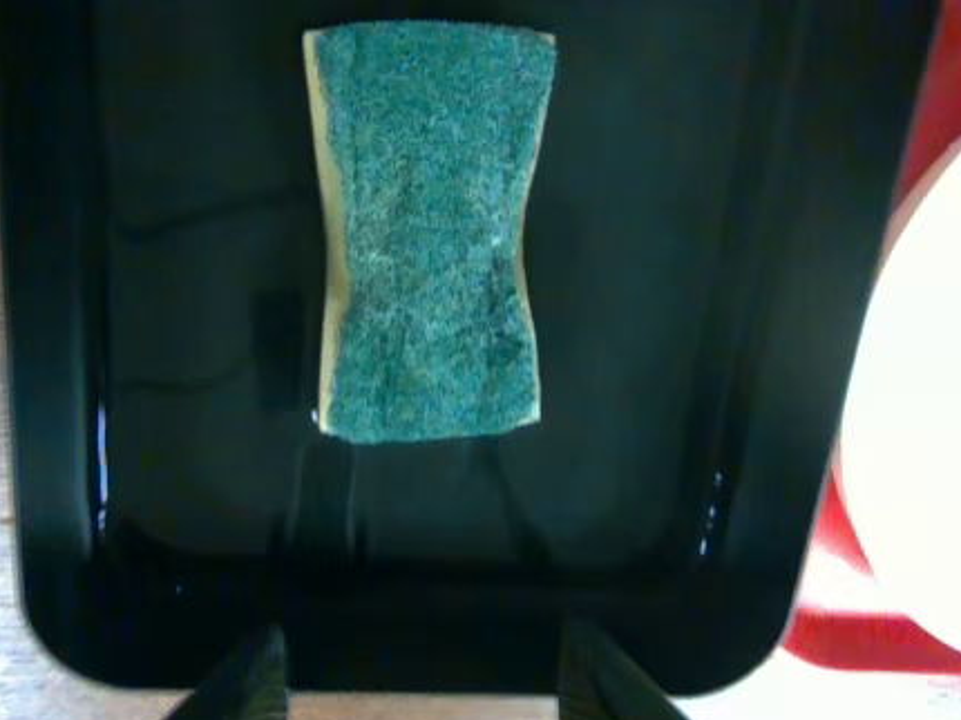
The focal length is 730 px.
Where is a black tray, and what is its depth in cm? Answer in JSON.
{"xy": [419, 551], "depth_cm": 21.3}
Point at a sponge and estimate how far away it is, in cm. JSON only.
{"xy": [430, 90], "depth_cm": 15.0}
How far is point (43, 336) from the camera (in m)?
0.16
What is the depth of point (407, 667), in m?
0.19
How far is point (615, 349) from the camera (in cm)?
20.2
